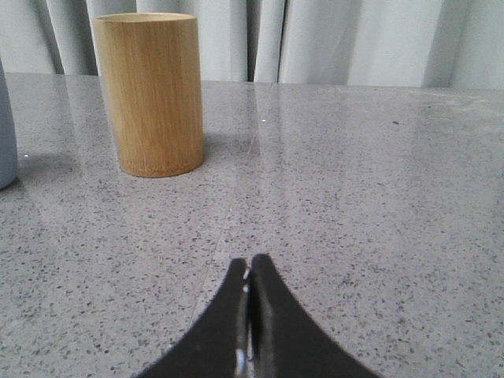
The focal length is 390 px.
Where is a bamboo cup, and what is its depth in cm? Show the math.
Position in the image: (150, 55)
Endpoints: (107, 97), (200, 91)
Apparent span = √((200 − 107)² + (97 − 91)²) = 93 px
True span ≈ 7.6 cm
Distance = focal length × true span ÷ apparent span = 390 × 7.6 ÷ 93 = 31.9 cm
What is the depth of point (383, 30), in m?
0.626
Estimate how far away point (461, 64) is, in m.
0.649
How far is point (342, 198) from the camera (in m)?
0.308
